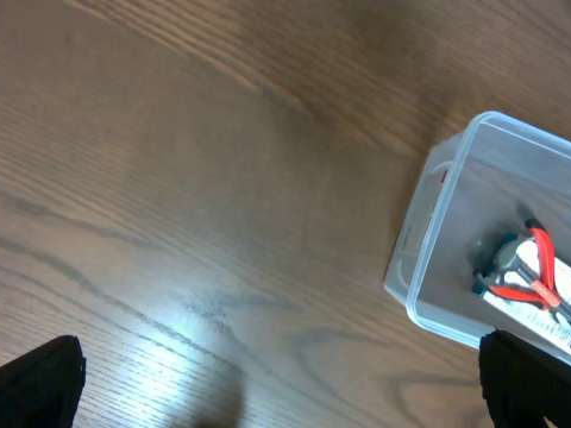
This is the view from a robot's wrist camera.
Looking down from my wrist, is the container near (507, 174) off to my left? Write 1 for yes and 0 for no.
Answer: 0
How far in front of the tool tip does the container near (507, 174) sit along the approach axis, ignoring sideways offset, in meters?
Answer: About 0.322 m.
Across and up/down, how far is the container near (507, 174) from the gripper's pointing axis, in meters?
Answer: 0.230 m to the right; 0.070 m down.
